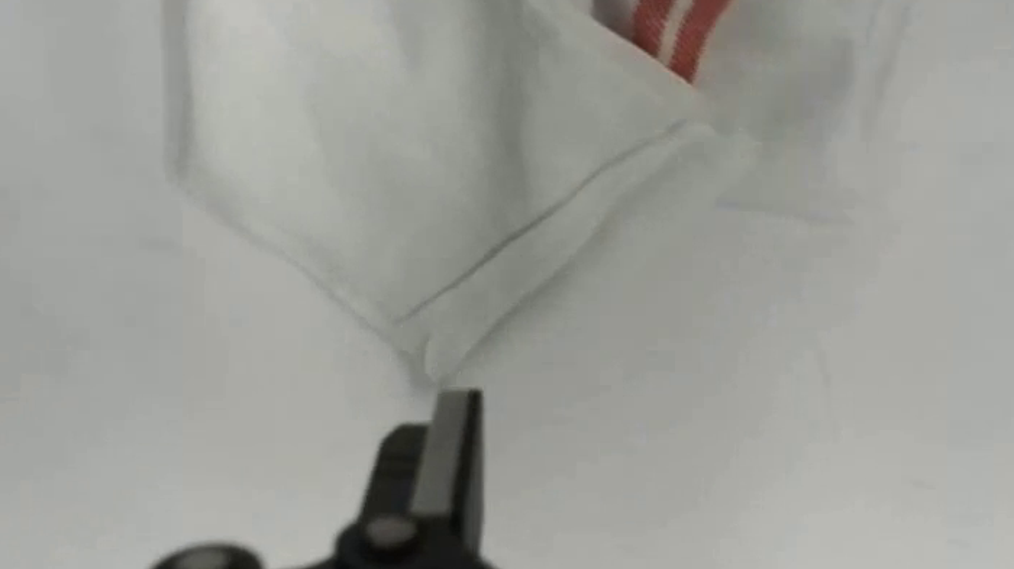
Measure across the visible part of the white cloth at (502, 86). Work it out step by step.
Real size ≈ 22.2 cm
Opposite edges: (186, 86), (862, 86)
Apparent size = 862 - 186 = 676 px
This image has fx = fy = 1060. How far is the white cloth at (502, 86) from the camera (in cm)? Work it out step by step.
Distance from the camera = focal length · real size / apparent size = 1060 · 22.2 / 676 = 34.8 cm
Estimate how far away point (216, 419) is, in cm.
41.5
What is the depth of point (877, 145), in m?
0.35
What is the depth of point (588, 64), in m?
0.34
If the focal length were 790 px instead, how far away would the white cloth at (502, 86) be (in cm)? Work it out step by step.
Distance from the camera = focal length · real size / apparent size = 790 · 22.2 / 676 = 25.9 cm
